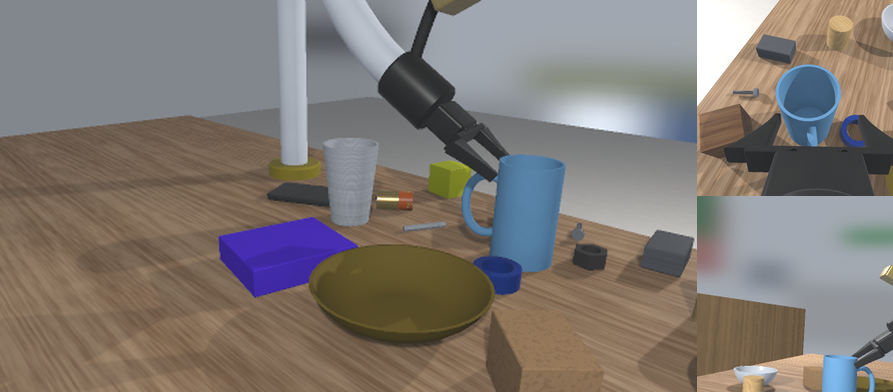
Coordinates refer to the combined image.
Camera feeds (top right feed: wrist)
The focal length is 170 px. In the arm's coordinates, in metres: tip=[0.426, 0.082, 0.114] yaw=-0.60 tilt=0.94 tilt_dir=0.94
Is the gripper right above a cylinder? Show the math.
Cylinder: at (839, 32)
Where the gripper would land, going straight down: (816, 141)
Offset right in the image ≈ 0.034 m
Offset up in the image ≈ 0.187 m
Image right, in the arm's axes = (cos(yaw), sin(yaw)) = (cos(-0.60), sin(-0.60)) = (0.825, -0.565)
Image up, in the arm's axes = (-sin(yaw), cos(yaw)) = (0.565, 0.825)
Move = offset right × image right + offset up × image up = 0.034 × (0.825, -0.565) + 0.187 × (0.565, 0.825) = (0.134, 0.135) m
Target = tip + move = (0.426, 0.082) + (0.134, 0.135) = (0.560, 0.217) m
Distance to move = √(0.134² + 0.135²) = 0.190 m
Lined up (within 0.02 m)? 0.190 ≥ 0.02, so no
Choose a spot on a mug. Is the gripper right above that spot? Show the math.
Mug: at (808, 101)
Where the gripper would land, going straight down: (816, 141)
Offset right in the image ≈ -0.014 m
Offset up in the image ≈ 0.056 m
Image right, in the arm's axes = (cos(yaw), sin(yaw)) = (cos(-0.60), sin(-0.60)) = (0.825, -0.565)
Image up, in the arm's axes = (-sin(yaw), cos(yaw)) = (0.565, 0.825)
Move = offset right × image right + offset up × image up = -0.014 × (0.825, -0.565) + 0.056 × (0.565, 0.825) = (0.020, 0.054) m
Target = tip + move = (0.426, 0.082) + (0.020, 0.054) = (0.446, 0.136) m
Distance to move = √(0.020² + 0.054²) = 0.058 m
Lined up (within 0.02 m)? 0.058 ≥ 0.02, so no
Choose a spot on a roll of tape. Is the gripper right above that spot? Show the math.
Roll of tape: at (845, 135)
Where the gripper would land, going straight down: (816, 141)
Offset right in the image ≈ 0.042 m
Offset up in the image ≈ 0.007 m
Image right, in the arm's axes = (cos(yaw), sin(yaw)) = (cos(-0.60), sin(-0.60)) = (0.825, -0.565)
Image up, in the arm's axes = (-sin(yaw), cos(yaw)) = (0.565, 0.825)
Move = offset right × image right + offset up × image up = 0.042 × (0.825, -0.565) + 0.007 × (0.565, 0.825) = (0.039, -0.018) m
Target = tip + move = (0.426, 0.082) + (0.039, -0.018) = (0.465, 0.064) m
Distance to move = √(0.039² + (-0.018)²) = 0.043 m
Lined up (within 0.02 m)? 0.043 ≥ 0.02, so no
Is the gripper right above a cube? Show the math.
Cube: at (723, 129)
Where the gripper would land, going straight down: (816, 141)
Offset right in the image ≈ -0.116 m
Offset up in the image ≈ 0.001 m
Image right, in the arm's axes = (cos(yaw), sin(yaw)) = (cos(-0.60), sin(-0.60)) = (0.825, -0.565)
Image up, in the arm's axes = (-sin(yaw), cos(yaw)) = (0.565, 0.825)
Move = offset right × image right + offset up × image up = -0.116 × (0.825, -0.565) + 0.001 × (0.565, 0.825) = (-0.095, 0.066) m
Target = tip + move = (0.426, 0.082) + (-0.095, 0.066) = (0.331, 0.148) m
Distance to move = √((-0.095)² + 0.066²) = 0.116 m
Lined up (within 0.02 m)? 0.116 ≥ 0.02, so no
